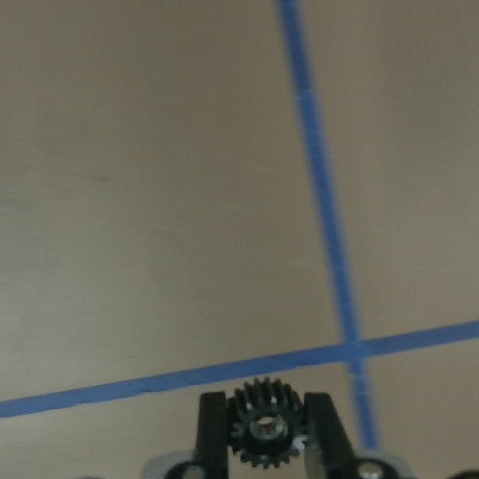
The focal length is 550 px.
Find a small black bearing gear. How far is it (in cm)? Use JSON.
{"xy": [265, 411], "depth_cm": 14.8}
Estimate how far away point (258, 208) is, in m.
0.28
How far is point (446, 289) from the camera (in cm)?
29.0
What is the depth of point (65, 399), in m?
0.30
